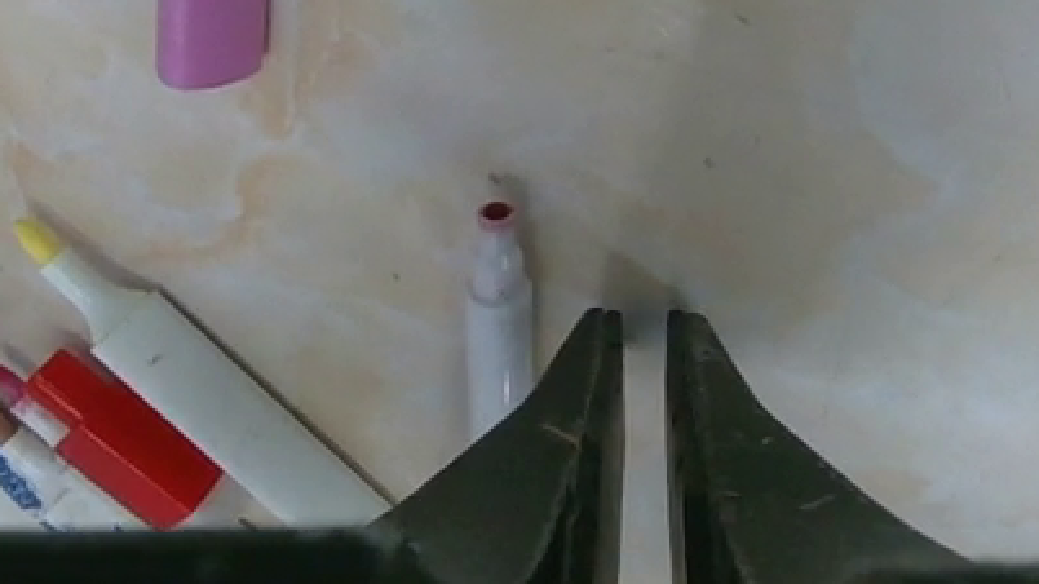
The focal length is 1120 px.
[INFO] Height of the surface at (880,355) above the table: 0 in
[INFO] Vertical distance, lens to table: 4 in
